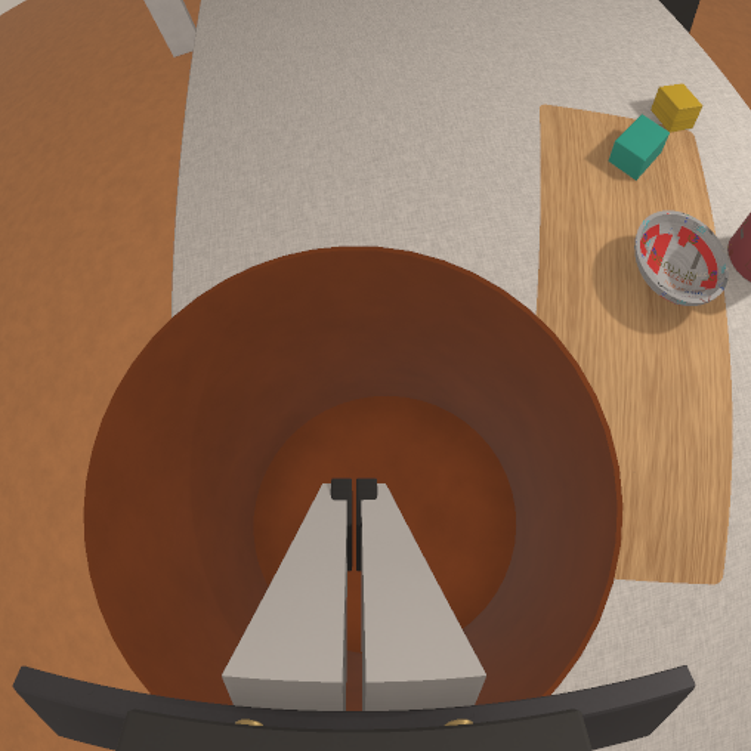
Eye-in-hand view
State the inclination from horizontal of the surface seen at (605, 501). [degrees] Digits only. 88
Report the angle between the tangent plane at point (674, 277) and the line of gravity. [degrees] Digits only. 90
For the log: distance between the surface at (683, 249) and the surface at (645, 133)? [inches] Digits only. 6
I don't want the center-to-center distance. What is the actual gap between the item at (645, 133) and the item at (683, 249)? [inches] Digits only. 3
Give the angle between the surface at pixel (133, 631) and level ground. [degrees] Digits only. 88
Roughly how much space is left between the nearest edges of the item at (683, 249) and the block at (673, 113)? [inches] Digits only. 6
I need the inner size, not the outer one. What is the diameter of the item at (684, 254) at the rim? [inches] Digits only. 4
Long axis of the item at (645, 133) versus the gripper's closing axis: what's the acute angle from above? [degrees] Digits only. 42
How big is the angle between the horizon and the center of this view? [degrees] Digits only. 70
